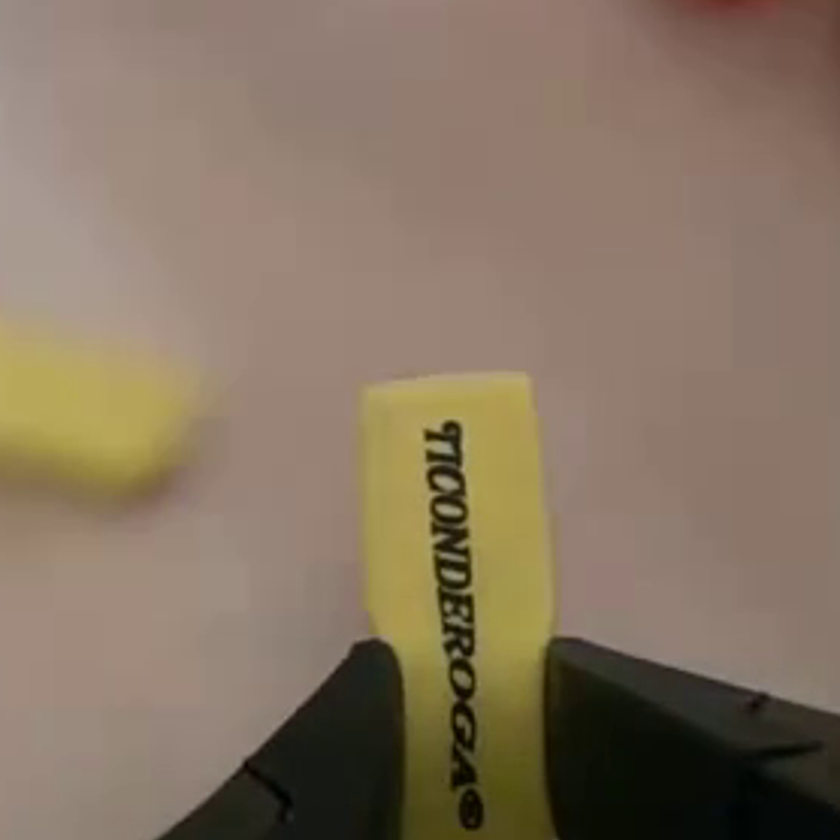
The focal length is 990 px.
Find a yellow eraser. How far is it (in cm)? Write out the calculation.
Pixel: (448, 451)
Edge pixels: (374, 626), (552, 615)
Apparent span = √((552 - 374)² + (626 - 615)²) = 178 px
Real span ≈ 1.9 cm
Distance = focal length × real span / apparent span = 990 × 1.9 / 178 = 10.6 cm
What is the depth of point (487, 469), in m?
0.114
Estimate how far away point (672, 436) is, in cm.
18.6
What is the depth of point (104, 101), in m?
0.198
